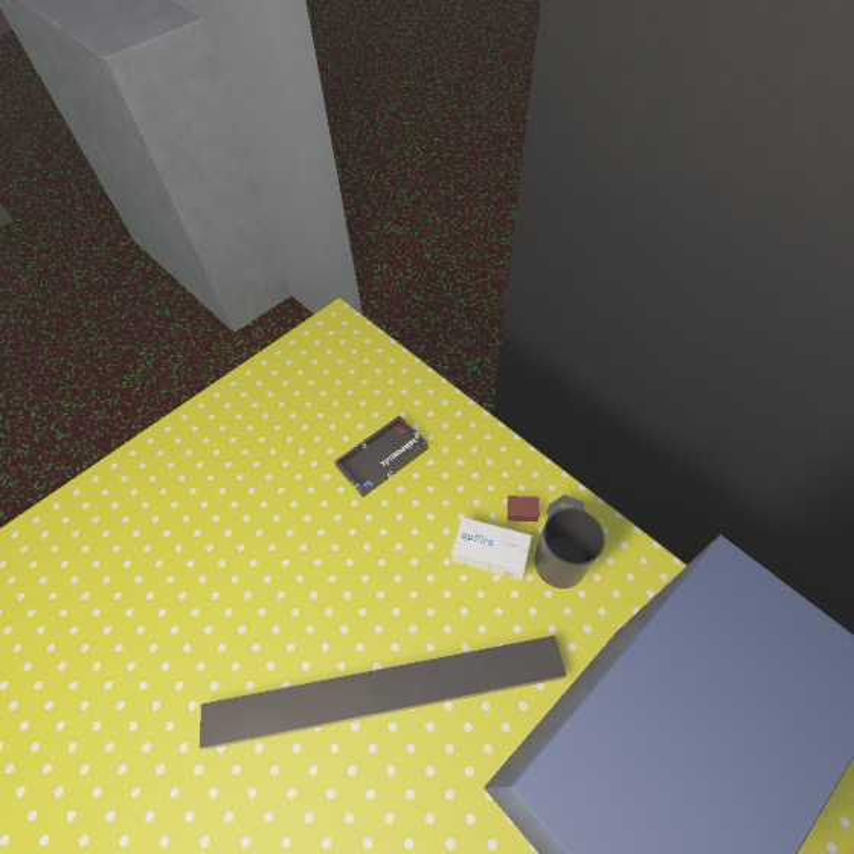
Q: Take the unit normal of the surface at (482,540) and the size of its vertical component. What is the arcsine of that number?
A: 90°
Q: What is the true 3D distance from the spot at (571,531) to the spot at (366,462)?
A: 20.6 cm
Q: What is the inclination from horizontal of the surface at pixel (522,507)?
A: 2°
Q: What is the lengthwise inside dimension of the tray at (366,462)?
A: 7.6 cm
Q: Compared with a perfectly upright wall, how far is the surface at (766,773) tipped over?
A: 90°
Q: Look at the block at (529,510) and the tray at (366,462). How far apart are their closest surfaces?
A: 9.6 cm
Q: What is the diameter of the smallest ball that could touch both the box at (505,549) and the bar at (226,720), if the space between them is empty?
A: 5.3 cm
